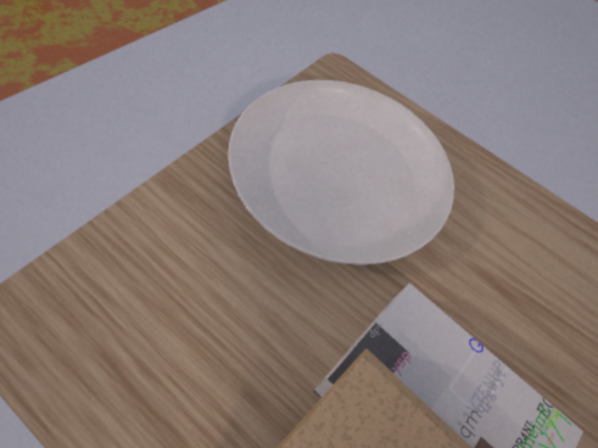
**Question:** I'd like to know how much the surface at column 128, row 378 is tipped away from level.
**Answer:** About 0°.

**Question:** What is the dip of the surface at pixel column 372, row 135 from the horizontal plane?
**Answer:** About 1°.

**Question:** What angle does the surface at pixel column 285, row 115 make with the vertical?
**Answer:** About 63°.

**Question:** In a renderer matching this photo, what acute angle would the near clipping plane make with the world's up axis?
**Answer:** About 58°.

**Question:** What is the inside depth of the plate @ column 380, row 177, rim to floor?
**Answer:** About 0.015 meters.

